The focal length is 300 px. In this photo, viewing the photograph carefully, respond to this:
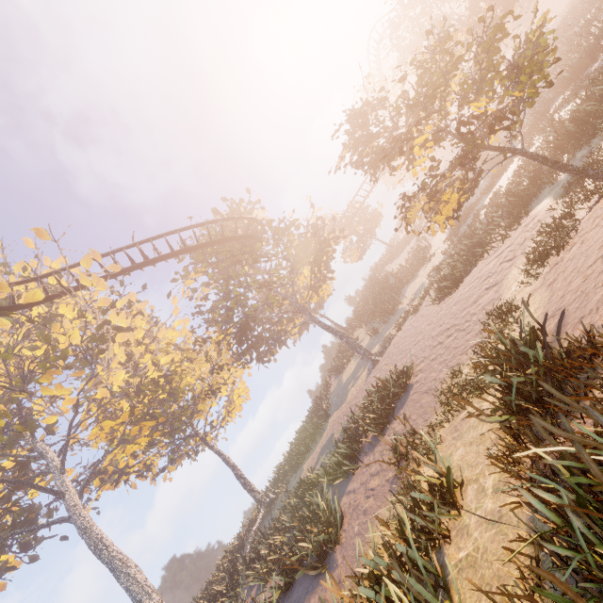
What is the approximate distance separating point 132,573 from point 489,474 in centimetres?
2138

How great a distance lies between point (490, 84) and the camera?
678cm

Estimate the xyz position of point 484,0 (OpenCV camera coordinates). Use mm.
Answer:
(12356, -20296, 20328)

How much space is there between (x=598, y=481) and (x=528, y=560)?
1497 millimetres

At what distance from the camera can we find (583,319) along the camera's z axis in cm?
544

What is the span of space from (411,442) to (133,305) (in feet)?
68.3

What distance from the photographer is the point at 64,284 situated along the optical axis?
2753 cm

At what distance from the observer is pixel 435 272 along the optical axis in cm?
2239

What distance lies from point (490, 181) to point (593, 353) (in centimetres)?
2344

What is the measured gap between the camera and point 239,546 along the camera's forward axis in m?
23.9

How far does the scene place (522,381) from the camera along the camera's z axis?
576 centimetres

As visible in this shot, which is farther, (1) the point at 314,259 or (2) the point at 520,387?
(1) the point at 314,259

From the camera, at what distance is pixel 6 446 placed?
2133 centimetres

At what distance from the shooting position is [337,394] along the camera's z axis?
29797 mm

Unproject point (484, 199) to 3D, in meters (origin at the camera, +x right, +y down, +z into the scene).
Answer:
(14.22, -7.93, 23.39)

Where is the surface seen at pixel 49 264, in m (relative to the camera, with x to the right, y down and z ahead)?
(-23.81, -3.52, 28.48)

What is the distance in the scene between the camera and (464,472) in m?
6.11

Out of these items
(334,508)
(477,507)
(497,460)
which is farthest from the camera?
(334,508)

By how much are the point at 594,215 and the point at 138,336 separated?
30864mm

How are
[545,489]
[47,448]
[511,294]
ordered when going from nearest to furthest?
[545,489]
[511,294]
[47,448]

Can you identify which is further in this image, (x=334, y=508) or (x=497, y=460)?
(x=334, y=508)

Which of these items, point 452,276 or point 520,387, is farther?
point 452,276

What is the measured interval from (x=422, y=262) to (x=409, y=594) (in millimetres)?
28714
